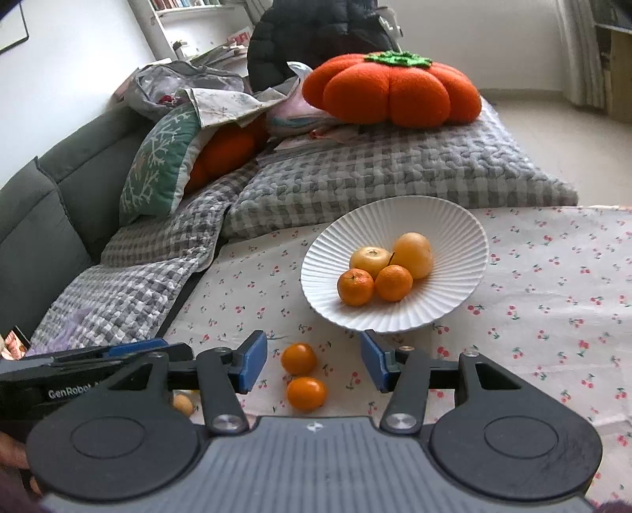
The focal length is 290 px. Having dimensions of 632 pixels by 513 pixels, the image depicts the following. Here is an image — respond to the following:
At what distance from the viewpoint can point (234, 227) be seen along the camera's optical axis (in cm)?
52.5

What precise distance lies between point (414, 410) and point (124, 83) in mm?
1493

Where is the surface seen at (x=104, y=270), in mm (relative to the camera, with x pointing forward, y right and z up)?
(628, -548, -7)

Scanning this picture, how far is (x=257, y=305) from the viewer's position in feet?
1.301

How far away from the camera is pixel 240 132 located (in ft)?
2.118

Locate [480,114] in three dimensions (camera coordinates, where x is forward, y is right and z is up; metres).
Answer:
(0.482, 0.350, 0.323)

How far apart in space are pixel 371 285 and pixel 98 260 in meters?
0.874

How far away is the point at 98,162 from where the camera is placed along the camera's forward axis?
74.9cm

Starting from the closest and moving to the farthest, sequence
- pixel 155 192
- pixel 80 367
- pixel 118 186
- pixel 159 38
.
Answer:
pixel 80 367 < pixel 155 192 < pixel 118 186 < pixel 159 38

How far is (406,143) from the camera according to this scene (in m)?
0.443

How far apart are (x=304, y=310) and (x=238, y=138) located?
1.622 ft

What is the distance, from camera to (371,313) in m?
0.283

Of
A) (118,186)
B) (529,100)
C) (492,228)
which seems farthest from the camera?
(529,100)

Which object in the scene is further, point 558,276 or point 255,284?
point 255,284

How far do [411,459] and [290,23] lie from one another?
4.616 ft

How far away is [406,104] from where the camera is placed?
1.369 feet

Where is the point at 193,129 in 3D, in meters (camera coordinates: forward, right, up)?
(0.573, -0.272, 0.314)

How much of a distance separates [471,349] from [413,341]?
59mm

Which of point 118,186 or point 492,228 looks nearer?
point 492,228

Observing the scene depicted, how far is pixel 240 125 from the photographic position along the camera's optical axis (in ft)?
2.010

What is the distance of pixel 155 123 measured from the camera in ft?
2.894

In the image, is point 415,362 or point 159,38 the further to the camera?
point 159,38

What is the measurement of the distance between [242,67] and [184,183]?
3.119 feet
